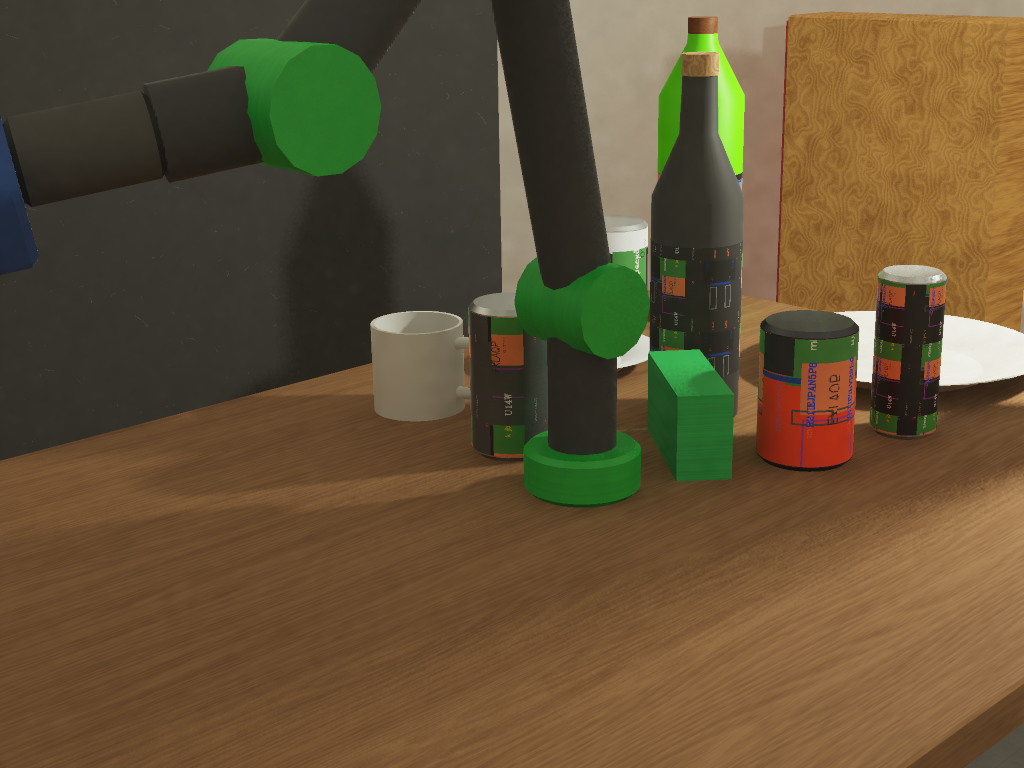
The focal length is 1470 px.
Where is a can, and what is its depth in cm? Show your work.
Pixel: (907, 351)
Endpoints: (903, 439), (913, 265)
Span in the image = √((913 - 903)² + (439 - 265)²) = 174 px
True span ≈ 13.9 cm
Distance from the camera = focal length · true span / span in the image = 1470 · 13.9 / 174 = 117.4 cm
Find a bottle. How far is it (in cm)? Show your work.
Pixel: (698, 233)
Endpoints: (695, 349), (699, 52)
Span in the image = √((699 - 695)² + (349 - 52)²) = 297 px
True span ≈ 23.8 cm
Distance from the camera = focal length · true span / span in the image = 1470 · 23.8 / 297 = 117.8 cm
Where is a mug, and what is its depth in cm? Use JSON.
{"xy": [418, 365], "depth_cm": 123.3}
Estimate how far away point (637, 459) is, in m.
1.066
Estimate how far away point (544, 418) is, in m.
1.146
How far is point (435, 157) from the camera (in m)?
1.836
